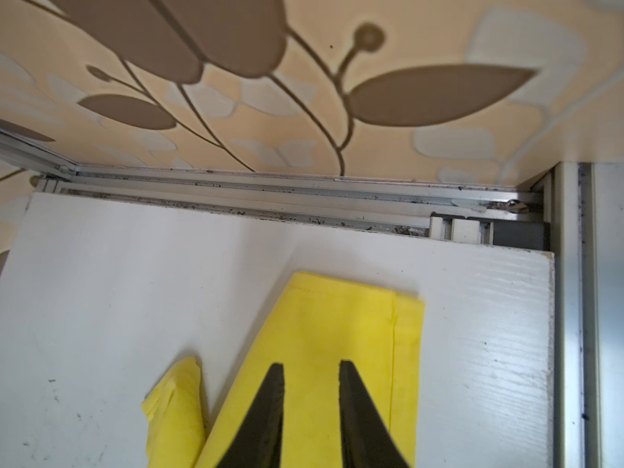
In this image, the depth of the leg hem at 353,295 is roughly 23.1 centimetres.
Of pixel 463,29 and pixel 335,51, the one in front from the camera's view is pixel 463,29.
From where the picture was taken, pixel 500,335 is about 20.4 centimetres away.
